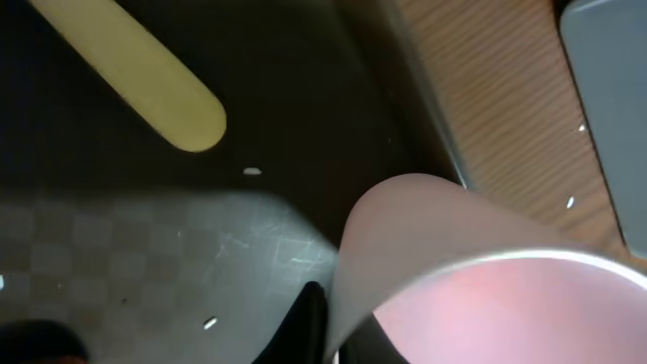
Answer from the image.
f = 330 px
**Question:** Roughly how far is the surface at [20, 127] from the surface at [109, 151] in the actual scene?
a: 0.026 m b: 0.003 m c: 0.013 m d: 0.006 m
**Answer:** a

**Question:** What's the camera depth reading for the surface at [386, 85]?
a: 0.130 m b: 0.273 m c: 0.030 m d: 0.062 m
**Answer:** a

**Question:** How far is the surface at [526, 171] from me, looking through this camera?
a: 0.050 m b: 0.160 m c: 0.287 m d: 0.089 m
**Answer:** b

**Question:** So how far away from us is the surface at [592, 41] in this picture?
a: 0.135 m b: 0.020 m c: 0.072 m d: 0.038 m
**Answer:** a

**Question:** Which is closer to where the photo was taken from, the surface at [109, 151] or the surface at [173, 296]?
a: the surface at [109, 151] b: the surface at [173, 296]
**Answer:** a

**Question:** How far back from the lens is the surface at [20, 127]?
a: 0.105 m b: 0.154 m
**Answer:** a

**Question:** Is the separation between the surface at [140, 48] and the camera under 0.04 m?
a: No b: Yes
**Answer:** a

